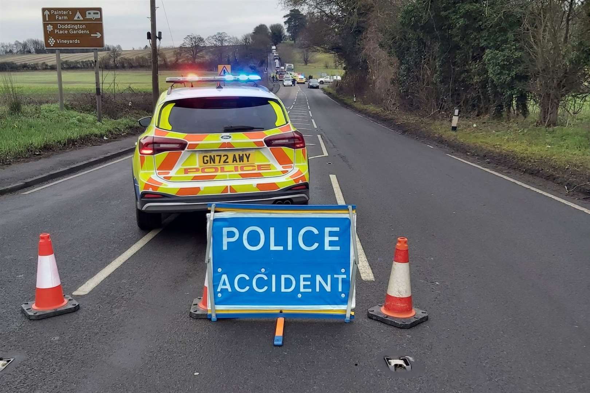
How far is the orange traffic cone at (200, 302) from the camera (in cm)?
411.3
